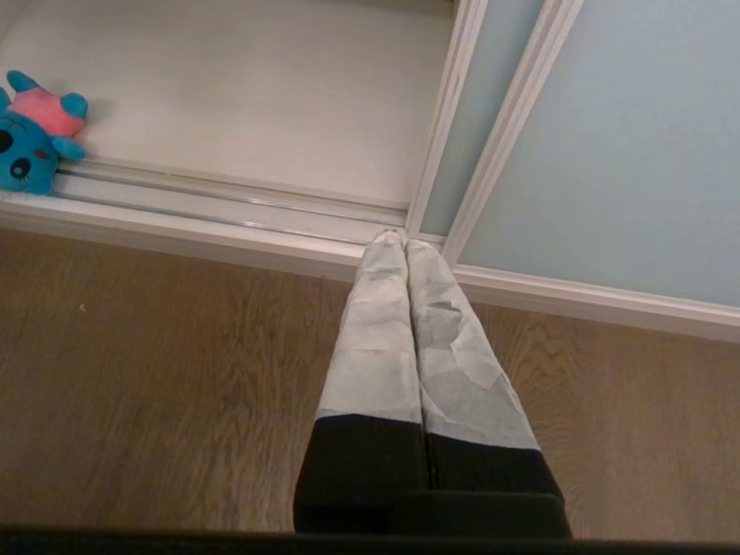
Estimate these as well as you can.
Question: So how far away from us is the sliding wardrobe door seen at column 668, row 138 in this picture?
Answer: 18.7 in

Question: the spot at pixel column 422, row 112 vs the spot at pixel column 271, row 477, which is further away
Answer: The spot at pixel column 422, row 112

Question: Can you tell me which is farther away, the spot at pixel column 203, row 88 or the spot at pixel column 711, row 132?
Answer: The spot at pixel column 203, row 88

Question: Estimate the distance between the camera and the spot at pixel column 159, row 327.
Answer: 30.2 in

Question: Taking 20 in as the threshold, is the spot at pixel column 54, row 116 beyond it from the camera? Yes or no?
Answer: Yes

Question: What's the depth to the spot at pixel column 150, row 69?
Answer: 34.2 in

